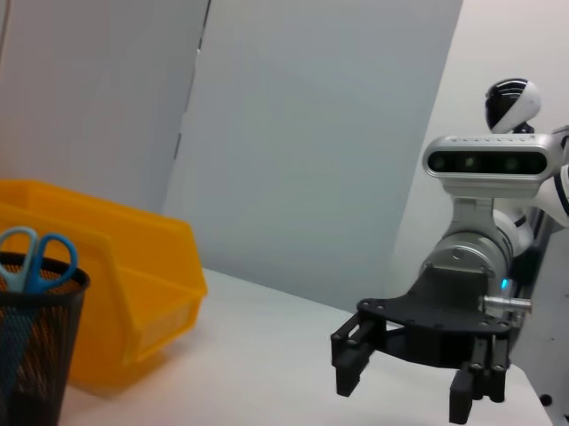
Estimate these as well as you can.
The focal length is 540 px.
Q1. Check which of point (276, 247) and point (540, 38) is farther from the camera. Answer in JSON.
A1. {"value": "point (540, 38)"}

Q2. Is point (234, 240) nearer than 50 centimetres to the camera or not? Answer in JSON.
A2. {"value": false}

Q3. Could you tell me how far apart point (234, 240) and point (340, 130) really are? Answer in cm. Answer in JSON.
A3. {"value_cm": 25.6}

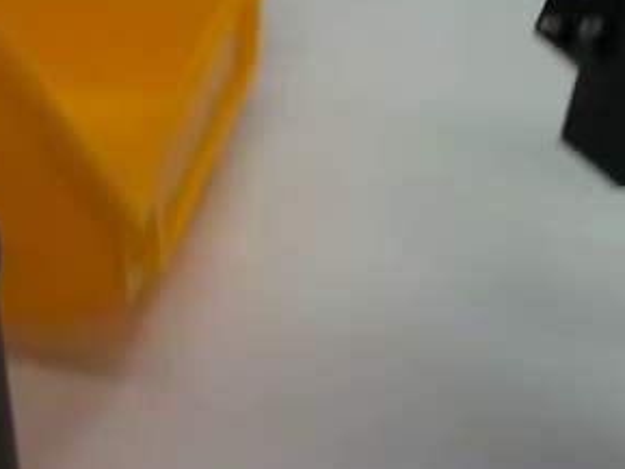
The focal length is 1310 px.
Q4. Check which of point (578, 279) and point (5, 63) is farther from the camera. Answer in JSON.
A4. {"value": "point (578, 279)"}

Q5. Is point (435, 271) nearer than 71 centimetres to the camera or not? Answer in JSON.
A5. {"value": true}

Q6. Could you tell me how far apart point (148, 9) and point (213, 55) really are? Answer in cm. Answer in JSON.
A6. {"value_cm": 5.3}

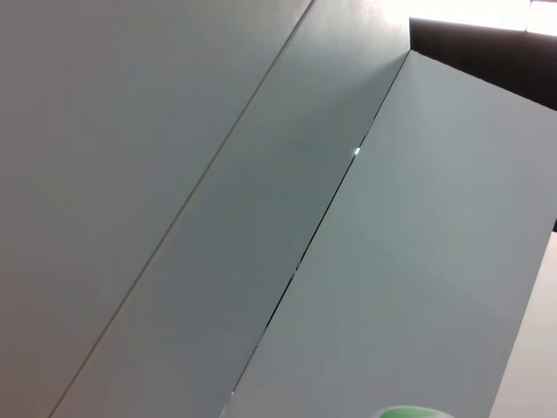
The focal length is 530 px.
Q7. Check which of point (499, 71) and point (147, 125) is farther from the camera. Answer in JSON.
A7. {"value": "point (499, 71)"}

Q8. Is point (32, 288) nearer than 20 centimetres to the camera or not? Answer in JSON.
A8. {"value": false}

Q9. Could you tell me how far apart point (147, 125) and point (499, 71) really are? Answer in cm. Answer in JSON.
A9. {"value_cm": 330.7}

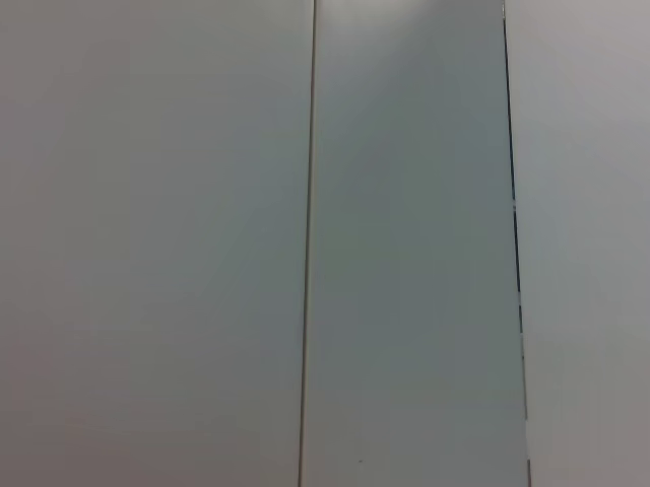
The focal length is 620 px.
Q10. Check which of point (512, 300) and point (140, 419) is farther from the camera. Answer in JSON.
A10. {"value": "point (512, 300)"}

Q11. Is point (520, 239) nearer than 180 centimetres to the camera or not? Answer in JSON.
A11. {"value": true}

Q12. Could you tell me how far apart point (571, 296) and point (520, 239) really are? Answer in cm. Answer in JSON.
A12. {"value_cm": 10.3}

